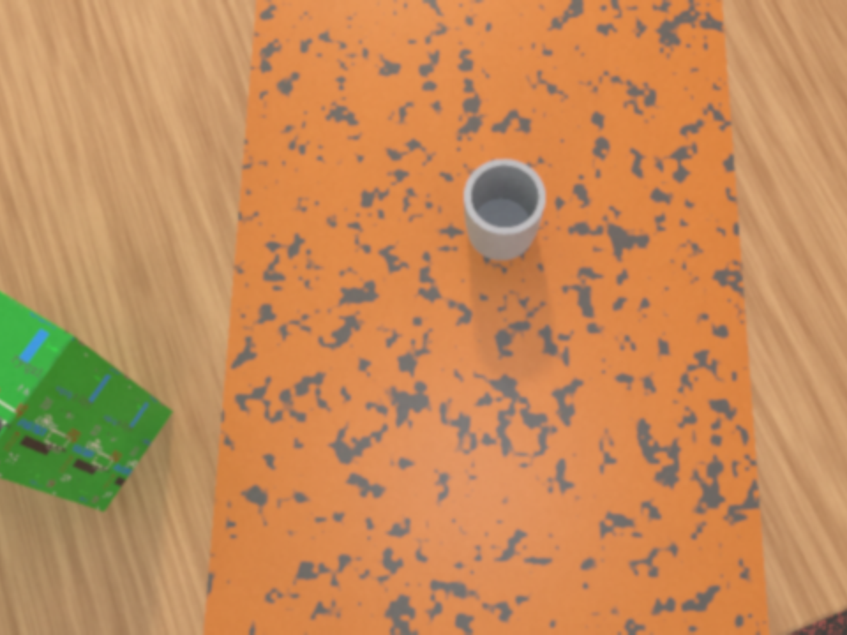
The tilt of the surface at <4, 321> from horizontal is 0°.
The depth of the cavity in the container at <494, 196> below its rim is 1.4 inches.
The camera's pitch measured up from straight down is 17°.
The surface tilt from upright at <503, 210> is 90°.
